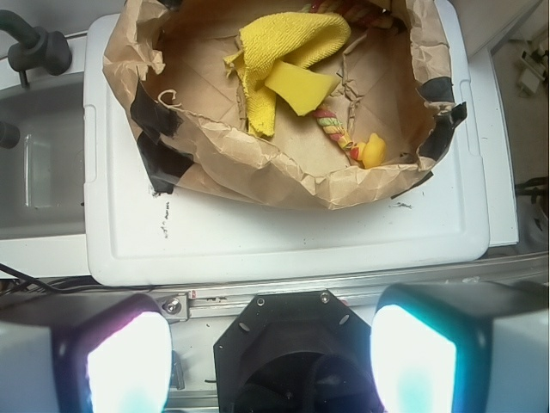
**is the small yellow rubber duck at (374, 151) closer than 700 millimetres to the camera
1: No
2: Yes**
2: Yes

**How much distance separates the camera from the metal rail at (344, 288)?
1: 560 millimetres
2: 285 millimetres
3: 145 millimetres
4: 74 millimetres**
2: 285 millimetres

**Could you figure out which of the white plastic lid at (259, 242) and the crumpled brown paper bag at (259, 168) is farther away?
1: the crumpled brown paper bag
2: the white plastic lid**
2: the white plastic lid

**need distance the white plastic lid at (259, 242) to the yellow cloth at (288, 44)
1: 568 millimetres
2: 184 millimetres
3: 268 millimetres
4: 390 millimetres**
2: 184 millimetres

